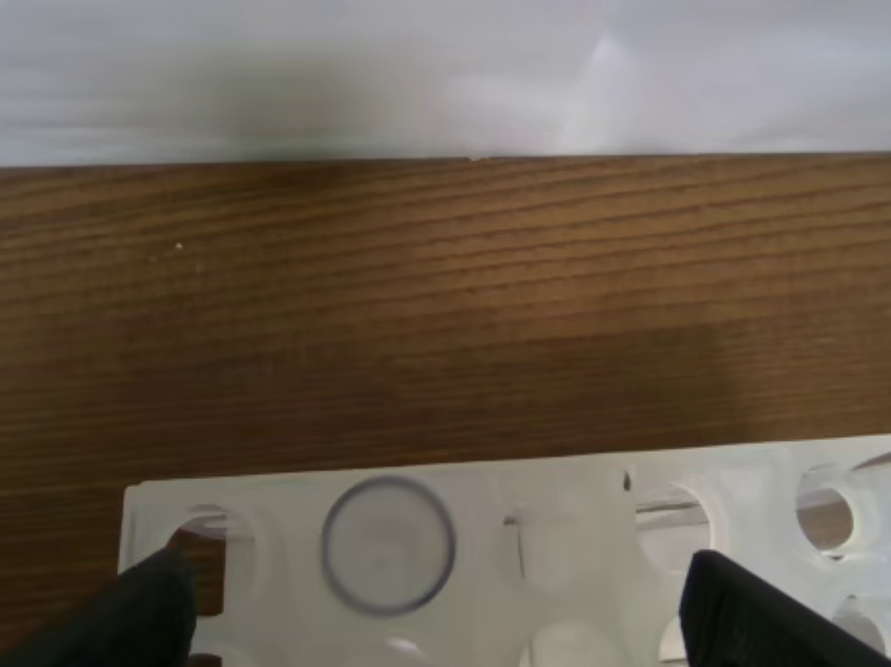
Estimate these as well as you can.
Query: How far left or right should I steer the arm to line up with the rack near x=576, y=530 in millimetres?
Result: 25 mm to the right.
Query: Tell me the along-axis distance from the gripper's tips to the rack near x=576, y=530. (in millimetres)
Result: 24 mm.
